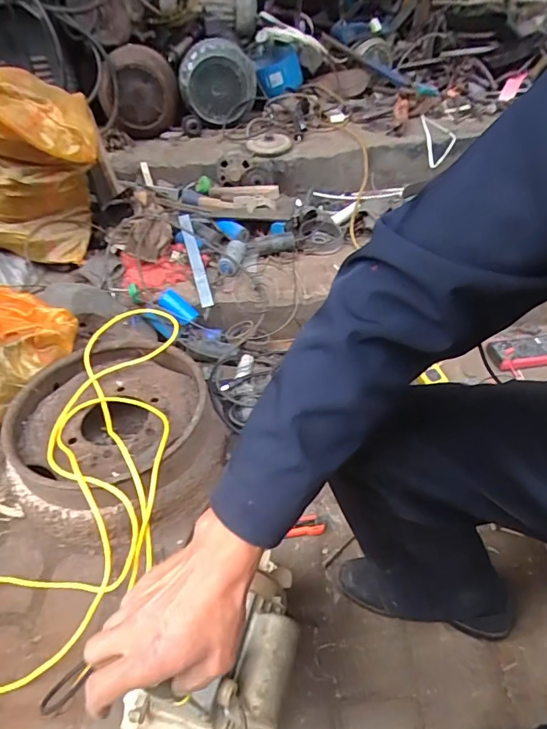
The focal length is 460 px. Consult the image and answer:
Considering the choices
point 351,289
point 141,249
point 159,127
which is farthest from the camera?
point 159,127

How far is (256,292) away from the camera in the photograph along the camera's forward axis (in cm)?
121.2

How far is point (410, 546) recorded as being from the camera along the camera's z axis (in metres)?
0.63

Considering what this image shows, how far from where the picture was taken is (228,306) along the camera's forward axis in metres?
1.21

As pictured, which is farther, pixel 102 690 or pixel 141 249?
pixel 141 249

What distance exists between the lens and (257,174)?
144.6cm

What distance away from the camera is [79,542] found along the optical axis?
0.86 m

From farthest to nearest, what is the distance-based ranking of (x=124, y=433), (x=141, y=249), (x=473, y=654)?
(x=141, y=249) → (x=124, y=433) → (x=473, y=654)

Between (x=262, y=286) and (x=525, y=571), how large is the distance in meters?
0.84

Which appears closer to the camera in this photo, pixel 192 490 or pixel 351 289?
pixel 351 289

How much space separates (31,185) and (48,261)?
201mm

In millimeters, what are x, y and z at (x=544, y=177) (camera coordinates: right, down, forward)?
(144, -100, 244)

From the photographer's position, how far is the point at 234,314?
1225mm

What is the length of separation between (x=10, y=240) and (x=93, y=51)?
95.8 centimetres

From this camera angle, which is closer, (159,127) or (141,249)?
(141,249)

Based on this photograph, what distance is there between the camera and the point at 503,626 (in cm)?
69.3

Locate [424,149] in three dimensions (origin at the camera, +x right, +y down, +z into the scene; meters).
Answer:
(0.481, -0.686, 1.464)

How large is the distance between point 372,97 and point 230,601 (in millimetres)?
1882

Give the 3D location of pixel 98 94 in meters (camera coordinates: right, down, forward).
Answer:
(-0.621, -0.958, 1.626)

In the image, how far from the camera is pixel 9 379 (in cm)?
97.9

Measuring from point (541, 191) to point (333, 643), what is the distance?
724 millimetres

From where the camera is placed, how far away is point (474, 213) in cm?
27.3

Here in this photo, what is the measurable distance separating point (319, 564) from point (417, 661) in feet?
0.68
